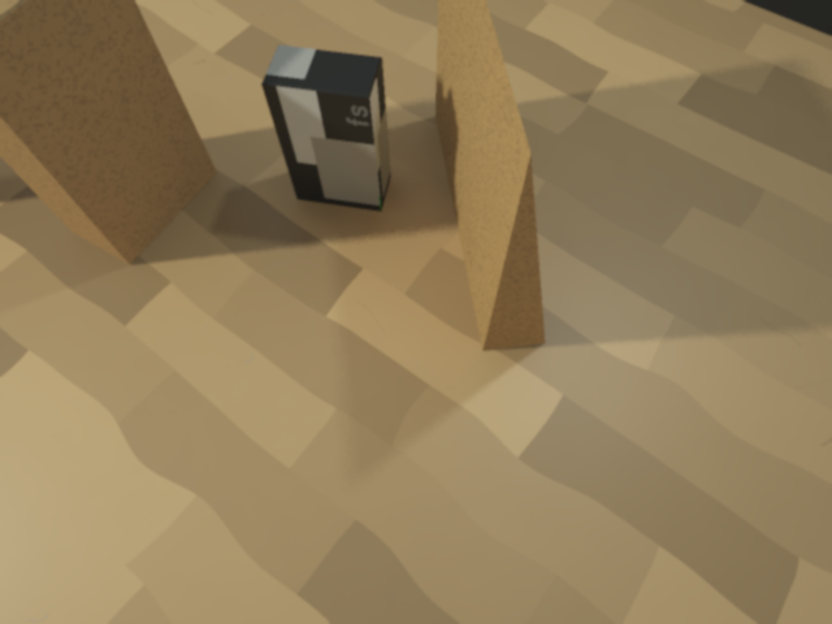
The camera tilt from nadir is 27 deg.
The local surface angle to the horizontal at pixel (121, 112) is 90 deg.
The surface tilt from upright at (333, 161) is 0 deg.
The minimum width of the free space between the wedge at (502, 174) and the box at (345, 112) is 1.2 inches.
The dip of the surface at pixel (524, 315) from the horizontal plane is 90 deg.
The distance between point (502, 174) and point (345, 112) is 3.7 inches.
